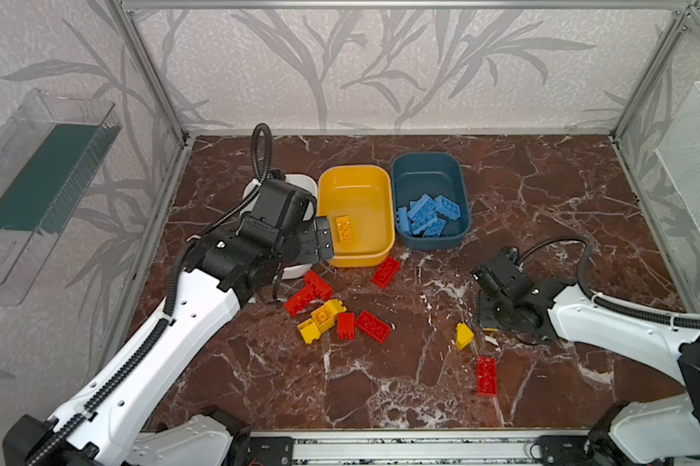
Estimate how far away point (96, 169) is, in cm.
73.6
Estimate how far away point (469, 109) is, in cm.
122.5
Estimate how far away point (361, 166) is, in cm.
108.1
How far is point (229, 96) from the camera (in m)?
1.18
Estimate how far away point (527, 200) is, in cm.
109.4
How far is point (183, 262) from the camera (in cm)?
50.7
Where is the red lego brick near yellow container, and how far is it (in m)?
(390, 266), 0.961 m
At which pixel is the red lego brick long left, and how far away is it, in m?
(297, 303), 0.903 m
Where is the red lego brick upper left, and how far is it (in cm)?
(315, 288), 91.9 cm
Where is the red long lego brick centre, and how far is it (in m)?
(367, 322), 0.889 m
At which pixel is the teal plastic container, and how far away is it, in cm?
(415, 175), 113.2 cm
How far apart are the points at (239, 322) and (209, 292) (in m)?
0.47
